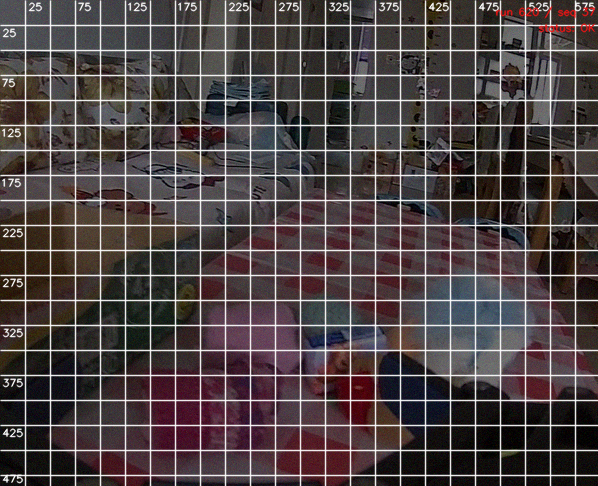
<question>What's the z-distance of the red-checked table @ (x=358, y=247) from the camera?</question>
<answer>81.4 cm</answer>
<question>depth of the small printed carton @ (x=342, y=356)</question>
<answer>38.3 cm</answer>
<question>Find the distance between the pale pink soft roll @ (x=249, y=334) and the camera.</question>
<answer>37.9 cm</answer>
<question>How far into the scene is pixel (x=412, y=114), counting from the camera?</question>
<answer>418.8 cm</answer>
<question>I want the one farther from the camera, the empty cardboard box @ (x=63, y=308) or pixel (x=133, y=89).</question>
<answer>Pixel (x=133, y=89)</answer>
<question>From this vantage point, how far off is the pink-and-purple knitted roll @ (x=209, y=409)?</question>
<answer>27.8 cm</answer>
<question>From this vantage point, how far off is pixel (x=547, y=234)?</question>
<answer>207.7 cm</answer>
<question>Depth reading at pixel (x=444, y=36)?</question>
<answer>392.0 cm</answer>
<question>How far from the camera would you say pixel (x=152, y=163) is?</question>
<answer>150.5 cm</answer>
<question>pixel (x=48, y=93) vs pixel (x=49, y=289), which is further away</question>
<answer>Pixel (x=48, y=93)</answer>
